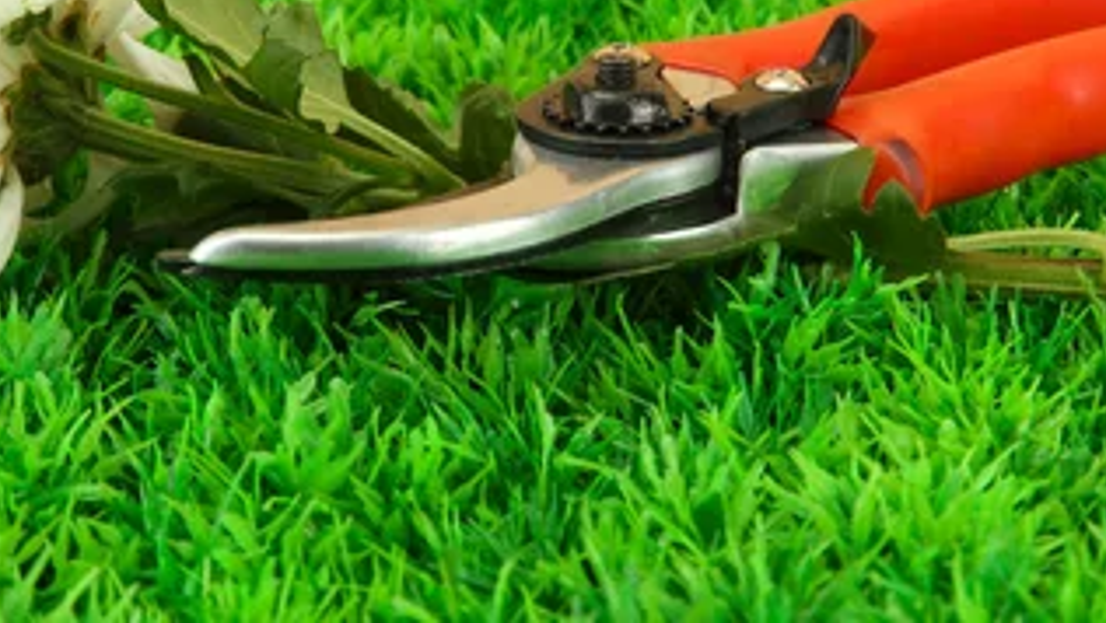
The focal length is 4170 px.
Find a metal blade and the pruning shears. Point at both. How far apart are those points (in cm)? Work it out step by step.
Metal blade: at (463, 218), depth ~ 63.4 cm
Pruning shears: at (876, 127), depth ~ 67.6 cm
Gap in the image plane ~ 6.8 cm
Depth gap = 67.6 - 63.4 = 4.2 cm
Straight-line distance = sqrt(gap in the image plane**2 + depth gap**2) = sqrt(6.8**2 + 4.2**2) = 8.0 cm
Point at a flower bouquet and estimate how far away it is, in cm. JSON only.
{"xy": [33, 33], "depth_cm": 66.1}
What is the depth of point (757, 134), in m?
0.661
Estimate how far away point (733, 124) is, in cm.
65.9
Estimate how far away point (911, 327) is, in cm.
66.1
